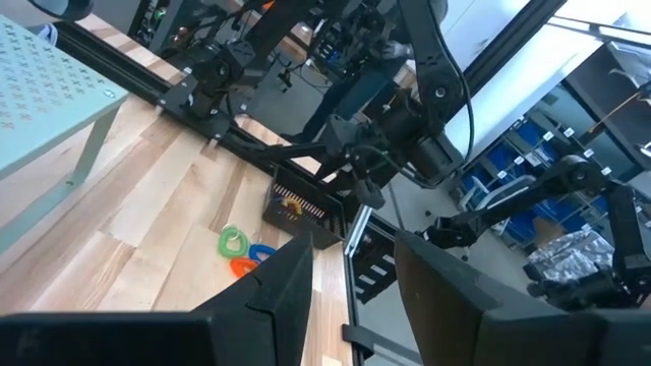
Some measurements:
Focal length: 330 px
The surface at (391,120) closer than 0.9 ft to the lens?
Nope.
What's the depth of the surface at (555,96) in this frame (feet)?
~14.3 ft.
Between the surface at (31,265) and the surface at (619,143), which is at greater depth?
The surface at (619,143).
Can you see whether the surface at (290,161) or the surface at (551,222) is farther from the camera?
The surface at (551,222).
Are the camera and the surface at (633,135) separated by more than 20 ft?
Nope.
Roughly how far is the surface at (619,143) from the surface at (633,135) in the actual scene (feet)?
~0.6 ft.
